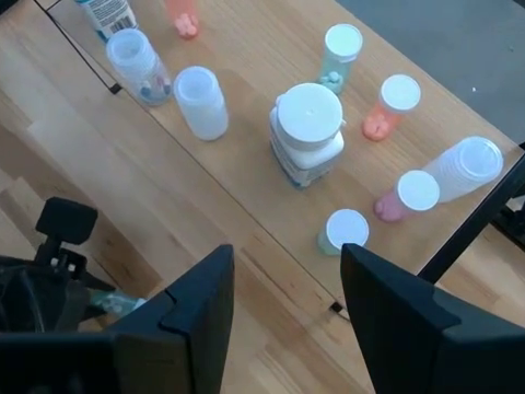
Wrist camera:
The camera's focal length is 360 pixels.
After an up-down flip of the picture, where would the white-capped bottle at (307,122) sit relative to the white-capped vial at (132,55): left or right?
Right.
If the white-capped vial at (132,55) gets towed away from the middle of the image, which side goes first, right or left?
Left.
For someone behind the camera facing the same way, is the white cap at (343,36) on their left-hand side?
No.
